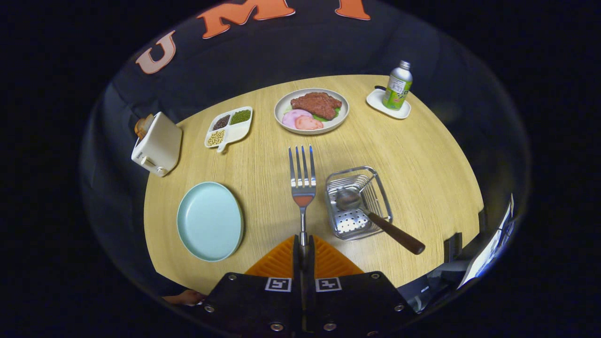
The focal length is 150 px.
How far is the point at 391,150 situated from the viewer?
1.012 feet

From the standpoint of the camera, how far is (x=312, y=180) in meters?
0.162

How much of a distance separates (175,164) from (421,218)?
719 millimetres

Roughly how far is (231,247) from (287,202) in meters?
0.165

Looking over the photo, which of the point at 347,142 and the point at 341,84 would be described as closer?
the point at 347,142

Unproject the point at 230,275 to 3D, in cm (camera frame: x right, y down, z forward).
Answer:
(-4.2, 6.6, 6.2)

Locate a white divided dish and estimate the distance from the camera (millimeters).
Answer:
(229, 127), 413 millimeters

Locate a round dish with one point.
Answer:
[312, 111]

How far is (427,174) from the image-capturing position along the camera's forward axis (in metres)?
0.270

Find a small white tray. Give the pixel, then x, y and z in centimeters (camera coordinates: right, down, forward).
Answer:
(377,101), at (22.4, -25.7, 37.7)

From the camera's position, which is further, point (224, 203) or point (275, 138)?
point (275, 138)

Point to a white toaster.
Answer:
[157,143]

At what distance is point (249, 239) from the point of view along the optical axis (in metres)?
0.275

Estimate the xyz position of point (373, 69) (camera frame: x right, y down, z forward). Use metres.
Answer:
(0.312, -0.544, 0.472)

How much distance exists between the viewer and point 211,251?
258 millimetres

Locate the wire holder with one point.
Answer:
(350,221)

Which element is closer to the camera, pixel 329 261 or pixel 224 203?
pixel 329 261

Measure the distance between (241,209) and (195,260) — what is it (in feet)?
0.748

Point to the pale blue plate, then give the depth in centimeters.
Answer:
[210, 220], 29.4 centimeters

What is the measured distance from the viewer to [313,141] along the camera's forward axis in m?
0.351

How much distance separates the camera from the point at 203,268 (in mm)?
246

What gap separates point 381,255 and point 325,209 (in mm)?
155

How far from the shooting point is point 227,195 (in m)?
0.310
